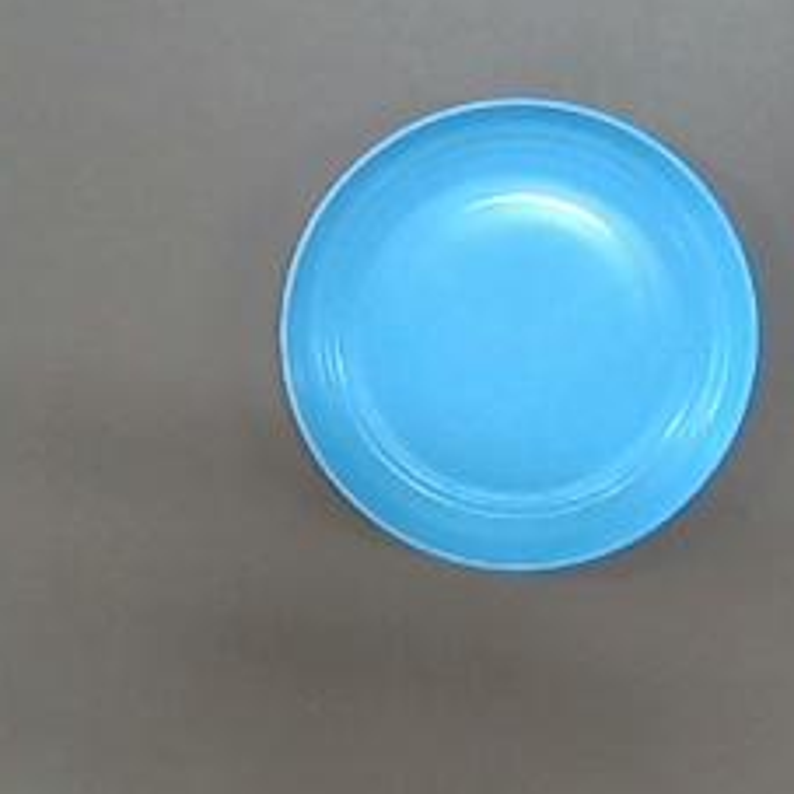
Edge to edge, how wide is the blue plate at (x=519, y=334)? Answer in cm. Answer in a sentence.
The blue plate at (x=519, y=334) measures 20 centimetres across.
